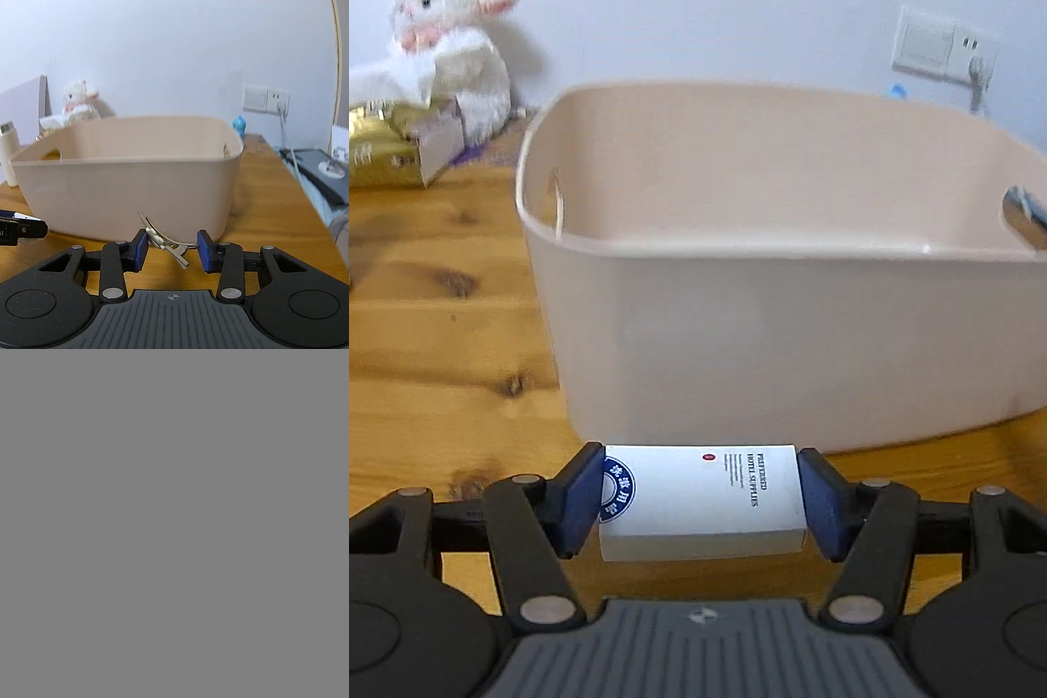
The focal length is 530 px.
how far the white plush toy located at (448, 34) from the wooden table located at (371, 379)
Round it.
39 centimetres
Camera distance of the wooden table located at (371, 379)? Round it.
25 centimetres
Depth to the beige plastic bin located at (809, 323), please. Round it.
16 centimetres
